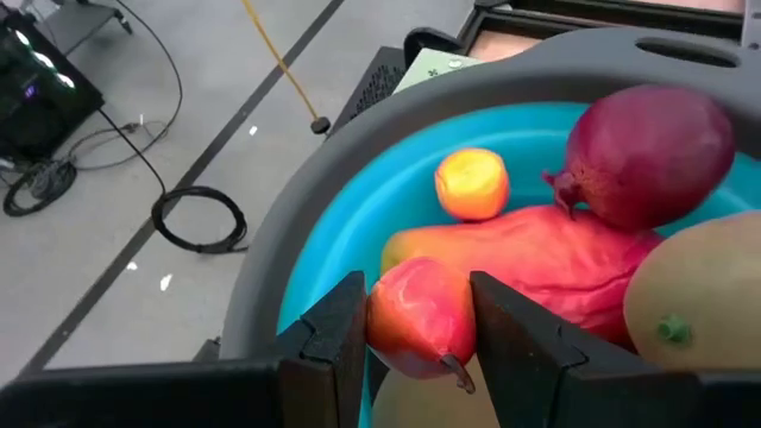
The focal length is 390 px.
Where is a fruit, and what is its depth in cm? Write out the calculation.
Pixel: (421, 319)
Endpoints: (419, 378), (422, 258)
Span in the image = √((422 − 419)² + (378 − 258)²) = 120 px
True span ≈ 2.9 cm
Distance from the camera = focal length × true span / span in the image = 390 × 2.9 / 120 = 9.4 cm
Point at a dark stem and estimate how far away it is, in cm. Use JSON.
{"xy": [450, 362], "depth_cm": 8.4}
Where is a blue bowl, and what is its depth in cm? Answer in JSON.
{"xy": [384, 203], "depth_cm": 16.0}
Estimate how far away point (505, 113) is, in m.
0.158
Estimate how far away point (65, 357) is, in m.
1.296
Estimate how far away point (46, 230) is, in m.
1.592
